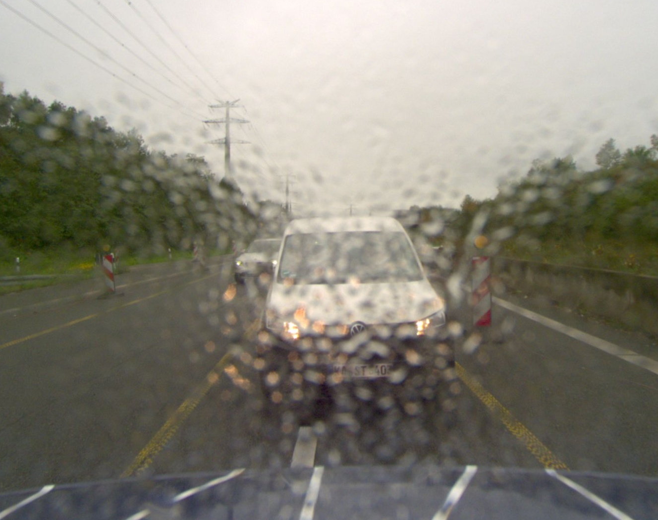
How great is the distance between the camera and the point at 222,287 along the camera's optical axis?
15171mm

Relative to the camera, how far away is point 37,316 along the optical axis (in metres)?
10.4

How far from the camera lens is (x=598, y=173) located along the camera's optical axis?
7492cm

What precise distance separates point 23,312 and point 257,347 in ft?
31.8

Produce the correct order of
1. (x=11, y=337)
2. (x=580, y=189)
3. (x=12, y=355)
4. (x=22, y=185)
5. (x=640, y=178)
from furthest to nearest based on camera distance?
1. (x=580, y=189)
2. (x=640, y=178)
3. (x=22, y=185)
4. (x=11, y=337)
5. (x=12, y=355)

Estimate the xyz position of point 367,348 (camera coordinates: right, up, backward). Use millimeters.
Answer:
(291, -700, -3624)

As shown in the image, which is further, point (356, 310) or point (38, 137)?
point (38, 137)

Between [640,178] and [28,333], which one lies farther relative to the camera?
[640,178]

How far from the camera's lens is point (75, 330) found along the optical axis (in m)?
8.65

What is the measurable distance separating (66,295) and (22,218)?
65.8ft

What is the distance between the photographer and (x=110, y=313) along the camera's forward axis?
34.9 feet

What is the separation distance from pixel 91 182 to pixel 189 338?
39.5 meters

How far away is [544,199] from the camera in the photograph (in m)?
76.5

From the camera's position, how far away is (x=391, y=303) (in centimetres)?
428

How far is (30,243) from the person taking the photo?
29.2m

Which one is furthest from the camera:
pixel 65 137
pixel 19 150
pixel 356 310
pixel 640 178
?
pixel 640 178

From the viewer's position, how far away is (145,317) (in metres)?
9.86

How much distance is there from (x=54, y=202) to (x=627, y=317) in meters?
37.0

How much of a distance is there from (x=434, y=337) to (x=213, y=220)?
5983 centimetres

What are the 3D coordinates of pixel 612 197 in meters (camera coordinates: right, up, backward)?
(35.96, 8.06, -57.99)

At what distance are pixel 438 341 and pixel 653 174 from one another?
2741 inches

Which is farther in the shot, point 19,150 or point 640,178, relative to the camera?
point 640,178

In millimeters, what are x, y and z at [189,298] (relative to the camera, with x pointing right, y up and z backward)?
(-4002, -1063, -12712)
